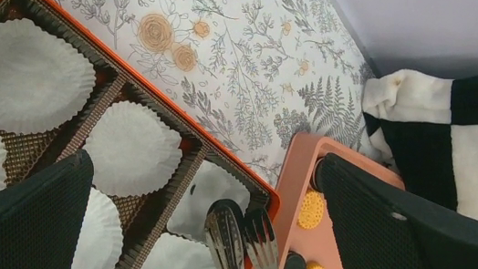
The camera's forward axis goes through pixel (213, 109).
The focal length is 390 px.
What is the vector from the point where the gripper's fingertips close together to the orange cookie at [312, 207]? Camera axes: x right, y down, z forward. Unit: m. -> (0.123, 0.101, 0.329)
